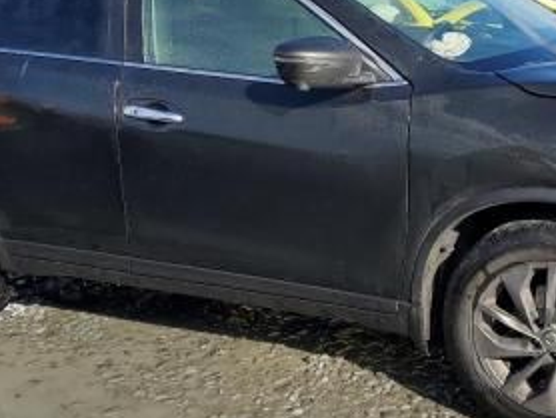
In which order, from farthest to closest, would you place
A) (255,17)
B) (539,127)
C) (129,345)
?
1. (129,345)
2. (255,17)
3. (539,127)

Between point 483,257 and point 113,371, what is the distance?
5.73 feet

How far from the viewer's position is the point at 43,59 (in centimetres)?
424

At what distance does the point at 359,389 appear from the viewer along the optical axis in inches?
157

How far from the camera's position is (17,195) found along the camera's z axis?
14.4 feet

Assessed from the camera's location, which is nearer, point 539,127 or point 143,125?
point 539,127

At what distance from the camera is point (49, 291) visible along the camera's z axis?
532cm

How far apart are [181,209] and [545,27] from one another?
1.72 meters

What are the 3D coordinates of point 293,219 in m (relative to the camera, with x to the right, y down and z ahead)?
(0.06, 0.04, 3.72)

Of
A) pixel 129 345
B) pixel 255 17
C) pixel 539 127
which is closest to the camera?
pixel 539 127

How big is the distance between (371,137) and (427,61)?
33cm

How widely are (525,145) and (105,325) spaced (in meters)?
2.37

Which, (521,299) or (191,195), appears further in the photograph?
(191,195)

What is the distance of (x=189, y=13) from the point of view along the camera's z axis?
13.0 feet

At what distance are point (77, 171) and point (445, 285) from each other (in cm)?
159

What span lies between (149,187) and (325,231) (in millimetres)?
775

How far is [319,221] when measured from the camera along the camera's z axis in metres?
3.67

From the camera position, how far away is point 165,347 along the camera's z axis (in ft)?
14.8

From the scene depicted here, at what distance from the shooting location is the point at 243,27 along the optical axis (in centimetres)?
383

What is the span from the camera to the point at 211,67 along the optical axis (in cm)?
386

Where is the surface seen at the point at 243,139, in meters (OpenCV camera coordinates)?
(-0.13, -0.26, 3.74)

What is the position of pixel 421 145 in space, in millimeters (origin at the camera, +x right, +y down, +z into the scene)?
(488, -219, 3412)
